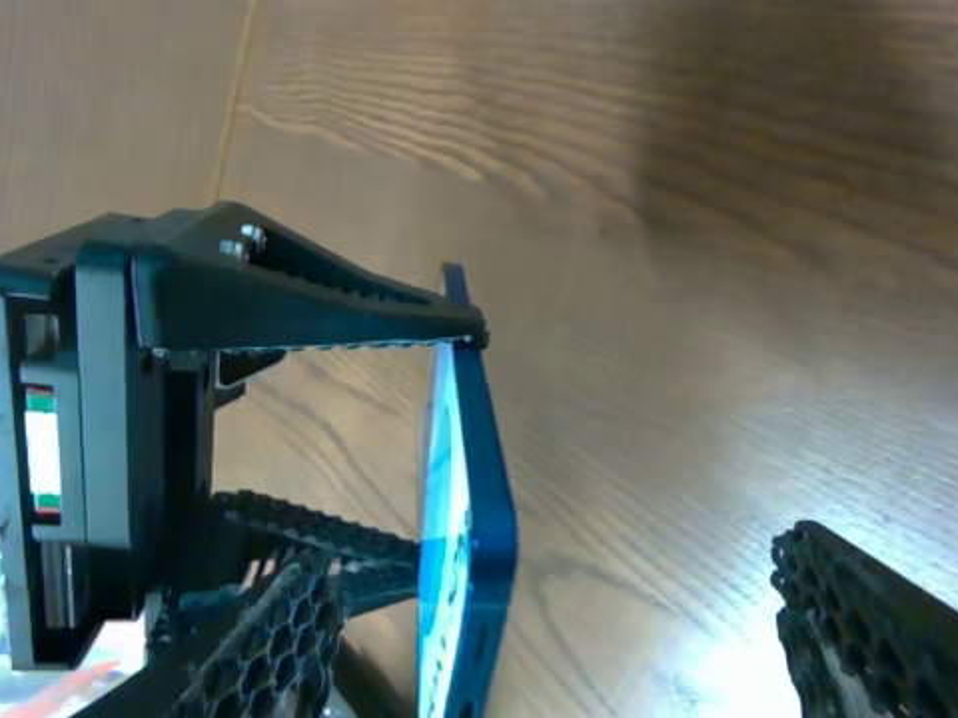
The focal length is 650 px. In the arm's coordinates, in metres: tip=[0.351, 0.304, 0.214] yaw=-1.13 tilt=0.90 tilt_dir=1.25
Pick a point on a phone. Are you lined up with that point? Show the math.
Phone: at (470, 515)
Where the gripper would land, going straight down: (909, 505)
Error right in the image ~ -0.013 m
Error up in the image ~ 0.010 m
Image right, in the arm's axes = (cos(yaw), sin(yaw)) = (cos(-1.13), sin(-1.13)) = (0.427, -0.904)
Image up, in the arm's axes = (-sin(yaw), cos(yaw)) = (0.904, 0.427)
Move = error right * image right + error up * image up = -0.013 * (0.427, -0.904) + 0.010 * (0.904, 0.427) = (0.003, 0.016) m
Goal = tip + move = (0.351, 0.304) + (0.003, 0.016) = (0.354, 0.320) m
Length of the move = sqrt(0.003**2 + 0.016**2) = 0.016 m
Lined up (within 0.02 m)? 0.016 < 0.02, so yes
